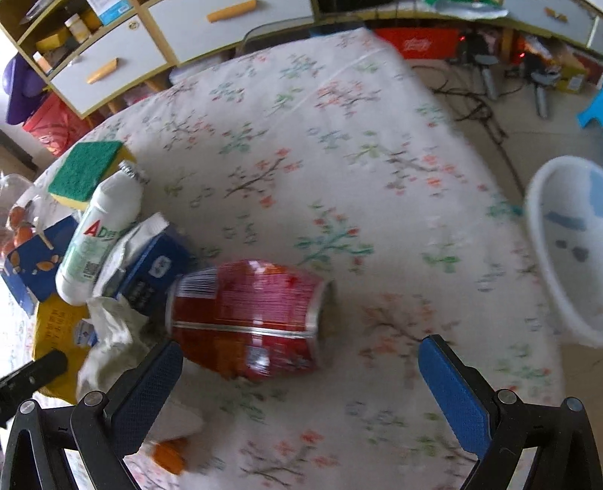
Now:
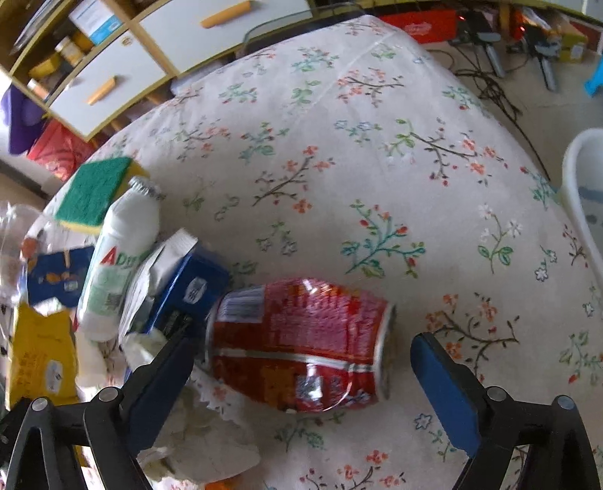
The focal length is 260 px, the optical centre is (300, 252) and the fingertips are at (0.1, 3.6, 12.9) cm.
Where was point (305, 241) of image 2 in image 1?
[266, 233]
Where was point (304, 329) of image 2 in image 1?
[251, 303]
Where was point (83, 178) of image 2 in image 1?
[76, 156]
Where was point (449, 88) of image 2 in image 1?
[423, 105]
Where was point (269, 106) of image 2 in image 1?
[253, 108]
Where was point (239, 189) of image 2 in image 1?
[215, 181]
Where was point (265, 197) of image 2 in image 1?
[236, 191]
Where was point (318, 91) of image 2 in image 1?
[299, 98]
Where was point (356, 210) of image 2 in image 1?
[315, 210]
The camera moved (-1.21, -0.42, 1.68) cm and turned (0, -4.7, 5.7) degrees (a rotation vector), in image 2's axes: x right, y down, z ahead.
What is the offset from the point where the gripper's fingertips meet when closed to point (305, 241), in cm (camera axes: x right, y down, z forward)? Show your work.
In image 1: (266, 233)
Lens distortion: too large to triangulate
Depth by eye ≈ 14.1 cm
Right of the camera = (x - centre x) · depth / focal length = (305 - 300) · 14.1 / 260 = 0.3 cm
Down from the camera = (y - centre y) · depth / focal length = (241 - 252) · 14.1 / 260 = -0.6 cm
Offset = (right, down, depth) - fingertips = (0.3, -0.6, 14.1) - (0.1, 3.6, 12.9) = (0.2, -4.2, 1.2) cm
Is that point where the fingertips would close? no
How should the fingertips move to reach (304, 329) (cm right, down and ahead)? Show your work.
In image 1: (251, 303)
Lens distortion: small
Corrected for the turn = (251, 303) rotated by (0, 4.7, -5.7) degrees = (278, 306)
Shift in x = 278 - 304 = -26 px
Pixels from centre = 278 - 300 = -22 px
Depth = (focal length · move right - pixels from centre · move ahead) / shift = (260 · (-1.21) - (-22) · 1.68) / (-26) = (-314.6 - (-36.96)) / (-26) = -277.64 / (-26) = 10.7 cm
Right of the camera = (x - centre x) · depth / focal length = (304 - 300) · 10.7 / 260 = 0.2 cm
Down from the camera = (y - centre y) · depth / focal length = (329 - 252) · 10.7 / 260 = 3.2 cm
Offset = (right, down, depth) - fingertips = (0.2, 3.2, 10.7) - (0.1, 3.6, 12.9) = (0.1, -0.4, -2.2) cm
Is that point where the fingertips would close? yes
